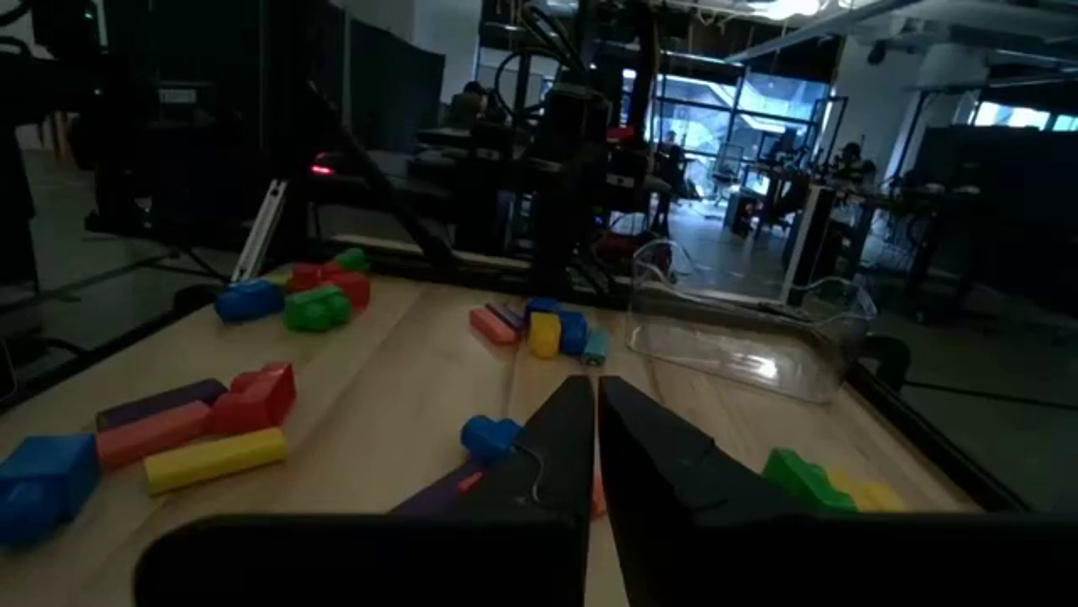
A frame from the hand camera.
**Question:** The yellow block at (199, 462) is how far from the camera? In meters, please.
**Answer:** about 0.329 m

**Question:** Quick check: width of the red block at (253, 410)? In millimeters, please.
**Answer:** about 57 mm

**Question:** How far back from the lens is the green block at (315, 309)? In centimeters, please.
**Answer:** about 55.0 cm

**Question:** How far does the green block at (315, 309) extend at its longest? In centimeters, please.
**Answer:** about 6.5 cm

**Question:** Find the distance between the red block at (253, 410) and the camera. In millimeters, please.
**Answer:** about 368 mm

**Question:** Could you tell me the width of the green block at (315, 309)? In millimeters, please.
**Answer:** about 44 mm

